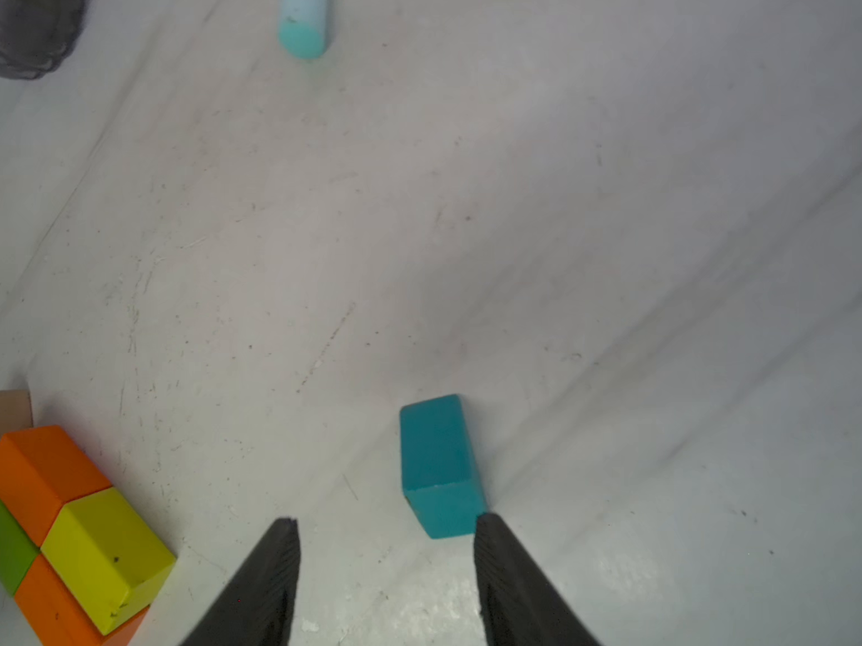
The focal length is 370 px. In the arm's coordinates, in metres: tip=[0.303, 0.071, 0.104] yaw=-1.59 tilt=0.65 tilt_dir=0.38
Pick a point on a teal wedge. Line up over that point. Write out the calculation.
Teal wedge: pixel (437, 460)
Spot straight below the gripper: (426, 475)
Offset right in the picture ≈ 0.004 m
Offset up in the picture ≈ 0.005 m
Picture right, in the arm's axes = (cos(yaw), sin(yaw)) = (cos(-1.59), sin(-1.59)) = (-0.019, -1.000)
Picture up, in the arm's axes = (-sin(yaw), cos(yaw)) = (1.000, -0.019)
Move = offset right * picture right + offset up * picture up = 0.004 * (-0.019, -1.000) + 0.005 * (1.000, -0.019) = (0.005, -0.004) m
Target = tip + move = (0.303, 0.071) + (0.005, -0.004) = (0.308, 0.067) m
Distance to move = sqrt(0.005^2 + (-0.004)^2) = 0.006 m
Lined up already (within 0.02 m)? 0.006 < 0.02, so yes
